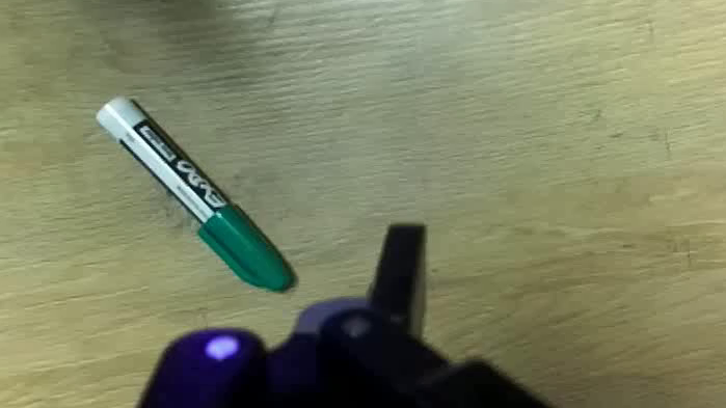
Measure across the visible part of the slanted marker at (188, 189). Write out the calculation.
True size: about 13.0 cm
Opposite edges: (106, 103), (285, 291)
Size in pixels = sqrt((285 - 106)^2 + (291 - 103)^2) = 260 px
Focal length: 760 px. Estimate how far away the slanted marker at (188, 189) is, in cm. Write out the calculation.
Depth = focal length * true size / size in pixels = 760 * 13.0 / 260 = 38.0 cm
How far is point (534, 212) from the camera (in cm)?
41.6
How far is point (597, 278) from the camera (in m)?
0.422
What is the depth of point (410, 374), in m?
0.099
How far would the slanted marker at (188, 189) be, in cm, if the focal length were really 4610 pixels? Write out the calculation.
Depth = focal length * true size / size in pixels = 4610 * 13.0 / 260 = 230.5 cm
